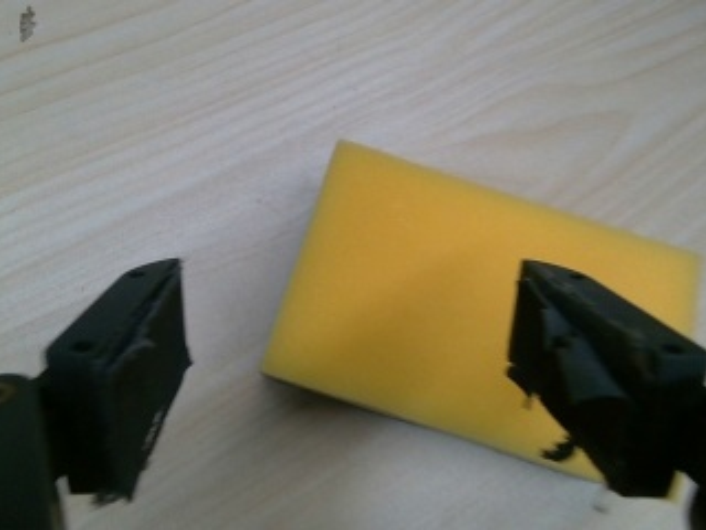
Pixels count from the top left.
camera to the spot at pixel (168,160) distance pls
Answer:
16.7 cm
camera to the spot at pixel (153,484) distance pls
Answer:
13.9 cm
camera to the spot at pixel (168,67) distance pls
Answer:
17.7 cm
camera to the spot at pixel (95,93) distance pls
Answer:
17.0 cm
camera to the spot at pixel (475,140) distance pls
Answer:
18.7 cm
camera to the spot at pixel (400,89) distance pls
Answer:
18.8 cm
